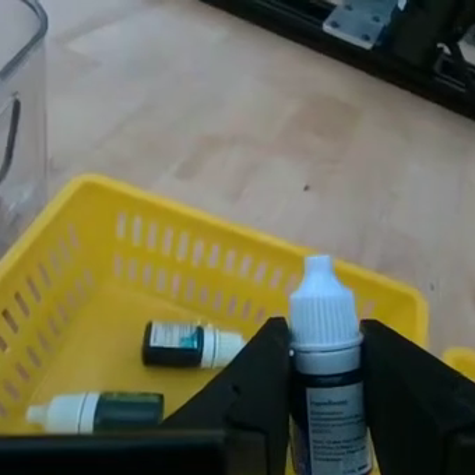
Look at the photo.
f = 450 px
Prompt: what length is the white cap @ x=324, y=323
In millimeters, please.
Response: About 21 millimeters.

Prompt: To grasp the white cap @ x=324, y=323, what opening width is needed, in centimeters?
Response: About 1.4 centimeters.

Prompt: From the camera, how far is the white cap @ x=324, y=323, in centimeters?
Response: About 9.3 centimeters.

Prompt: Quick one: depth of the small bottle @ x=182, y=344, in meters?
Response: About 0.190 meters.

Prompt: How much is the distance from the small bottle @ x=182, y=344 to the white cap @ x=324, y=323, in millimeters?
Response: About 112 millimeters.

